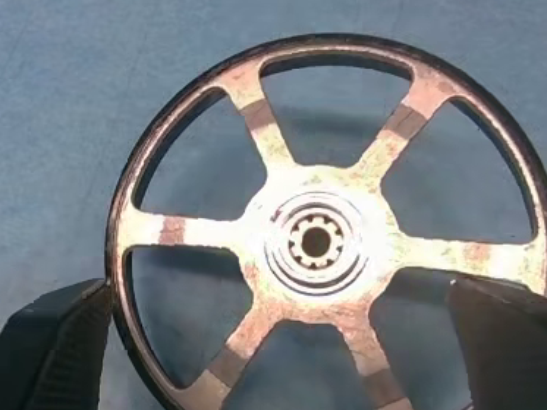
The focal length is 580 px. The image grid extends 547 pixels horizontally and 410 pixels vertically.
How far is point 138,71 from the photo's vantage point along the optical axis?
0.543 feet

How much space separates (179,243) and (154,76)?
0.07m

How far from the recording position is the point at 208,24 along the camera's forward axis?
0.570 ft

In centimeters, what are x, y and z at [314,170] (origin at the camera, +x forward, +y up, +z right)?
(11.2, 0.6, 0.8)

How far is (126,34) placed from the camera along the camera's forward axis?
0.17m

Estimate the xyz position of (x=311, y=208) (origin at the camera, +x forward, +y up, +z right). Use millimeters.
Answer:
(110, -1, 7)

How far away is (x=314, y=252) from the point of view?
0.11m

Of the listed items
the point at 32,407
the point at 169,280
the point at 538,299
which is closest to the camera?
the point at 32,407

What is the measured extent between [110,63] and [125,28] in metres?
0.01

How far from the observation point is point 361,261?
10.7 cm

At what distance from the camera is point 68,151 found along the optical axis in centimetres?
15.3

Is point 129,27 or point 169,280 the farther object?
point 129,27

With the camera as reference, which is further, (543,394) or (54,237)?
(54,237)

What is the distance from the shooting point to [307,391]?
5.09 inches

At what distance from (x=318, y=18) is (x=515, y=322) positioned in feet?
0.39

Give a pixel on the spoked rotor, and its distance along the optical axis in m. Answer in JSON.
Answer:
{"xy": [317, 239], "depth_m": 0.108}

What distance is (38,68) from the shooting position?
6.48 inches

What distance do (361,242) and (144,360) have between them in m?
0.05
